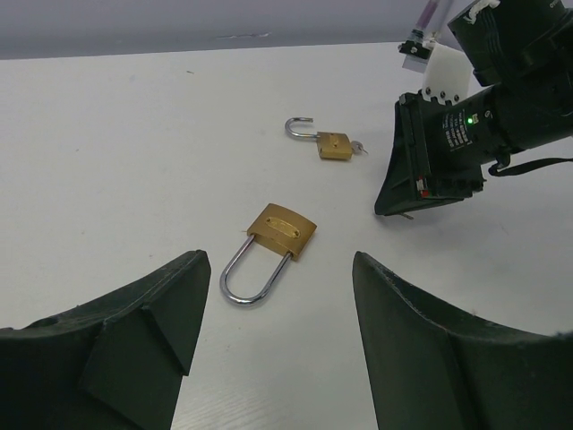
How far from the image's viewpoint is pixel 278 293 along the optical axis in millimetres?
317

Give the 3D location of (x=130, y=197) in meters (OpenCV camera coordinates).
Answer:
(-0.167, -0.022, 0.365)

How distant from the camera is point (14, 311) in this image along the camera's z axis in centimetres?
27.2

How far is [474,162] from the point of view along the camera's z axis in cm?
29.4

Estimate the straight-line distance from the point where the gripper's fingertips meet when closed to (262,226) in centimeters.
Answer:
19.8

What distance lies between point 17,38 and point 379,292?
0.68 meters

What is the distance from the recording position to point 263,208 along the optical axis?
381mm

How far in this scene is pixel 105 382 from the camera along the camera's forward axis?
69 millimetres

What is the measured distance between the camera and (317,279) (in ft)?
1.09

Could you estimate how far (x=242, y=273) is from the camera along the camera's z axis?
32.5 cm

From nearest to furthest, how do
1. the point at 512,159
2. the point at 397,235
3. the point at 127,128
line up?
the point at 397,235, the point at 127,128, the point at 512,159

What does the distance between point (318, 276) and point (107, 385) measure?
273 mm

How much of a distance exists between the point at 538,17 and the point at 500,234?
0.855 ft

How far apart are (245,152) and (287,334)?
237mm

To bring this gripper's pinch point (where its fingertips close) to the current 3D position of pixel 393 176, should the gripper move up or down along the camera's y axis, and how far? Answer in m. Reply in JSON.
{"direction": "up", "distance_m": 0.059}

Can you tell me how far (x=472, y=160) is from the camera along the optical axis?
292 mm

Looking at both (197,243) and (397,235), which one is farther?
(397,235)

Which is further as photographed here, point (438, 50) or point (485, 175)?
point (485, 175)

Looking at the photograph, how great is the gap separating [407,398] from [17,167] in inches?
17.34

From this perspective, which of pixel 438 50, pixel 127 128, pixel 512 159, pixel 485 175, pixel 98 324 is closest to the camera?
pixel 98 324

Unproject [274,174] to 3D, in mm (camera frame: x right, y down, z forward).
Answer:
(-19, -53, 420)

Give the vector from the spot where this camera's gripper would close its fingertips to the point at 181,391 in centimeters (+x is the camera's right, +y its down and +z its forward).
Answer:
(-7.5, 10.9, 10.3)

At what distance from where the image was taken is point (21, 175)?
36.3 centimetres

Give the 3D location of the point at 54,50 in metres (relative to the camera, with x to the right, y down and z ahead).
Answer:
(-0.374, -0.266, 0.548)

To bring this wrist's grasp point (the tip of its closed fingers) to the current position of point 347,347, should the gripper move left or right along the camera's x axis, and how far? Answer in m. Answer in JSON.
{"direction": "right", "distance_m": 0.053}

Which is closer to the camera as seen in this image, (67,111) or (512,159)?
(67,111)

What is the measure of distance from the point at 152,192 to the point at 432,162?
0.921 ft
